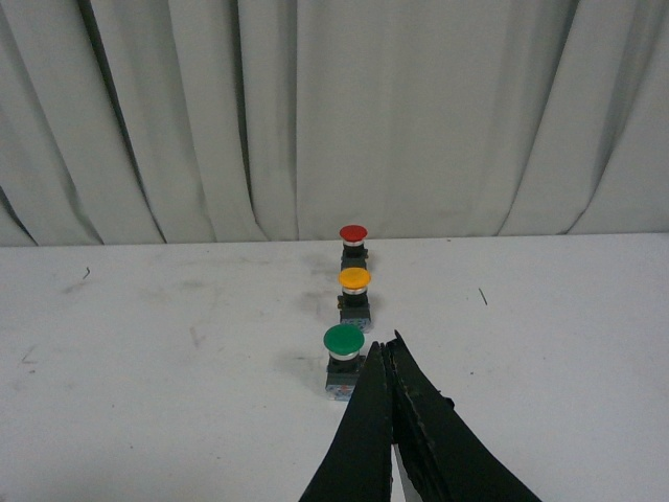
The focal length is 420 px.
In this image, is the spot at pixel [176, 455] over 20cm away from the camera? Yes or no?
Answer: yes
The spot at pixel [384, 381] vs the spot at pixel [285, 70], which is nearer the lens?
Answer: the spot at pixel [384, 381]
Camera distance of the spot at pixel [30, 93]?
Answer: around 55.9cm
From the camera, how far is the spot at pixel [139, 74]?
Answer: around 53.7cm
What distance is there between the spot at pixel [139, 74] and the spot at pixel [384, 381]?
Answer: around 58.6cm
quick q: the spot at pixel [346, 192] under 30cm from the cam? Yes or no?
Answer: no
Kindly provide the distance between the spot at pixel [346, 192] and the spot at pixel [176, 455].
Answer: around 41.1cm
